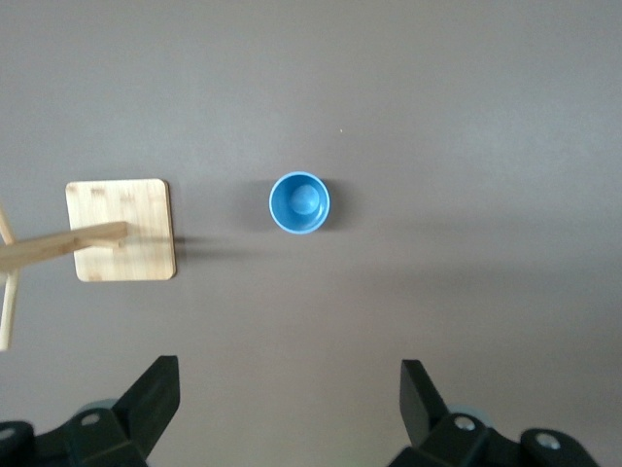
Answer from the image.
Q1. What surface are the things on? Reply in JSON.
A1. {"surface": "plain grey surface"}

Q2. How far is pixel [105, 309] from me, looking through this camera? No need to be exact. Write numbers in words.
A2. Sixty-three centimetres.

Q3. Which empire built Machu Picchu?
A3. The Inca Empire

Q4. Estimate how far from the lens the cup @ [299, 203] is. No need to be exact. Write numbers in words.
A4. Fifty-eight centimetres.

Q5. please estimate depth for pixel [221, 148]
No need to be exact. Write numbers in words.
A5. Fifty-eight centimetres.

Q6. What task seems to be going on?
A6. The gripper may be about to pick up the cup, perhaps to hang it on the wooden stand.

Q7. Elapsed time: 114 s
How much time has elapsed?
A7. The elapsed time is 114 seconds.

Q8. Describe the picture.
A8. A small blue cup and a wooden stand with pegs sit on a plain grey surface, with two black gripper fingers at the bottom edge.

Q9. What distance is pixel [530, 207] from the camera at? No need to be exact. Write numbers in words.
A9. Fifty-nine centimetres.

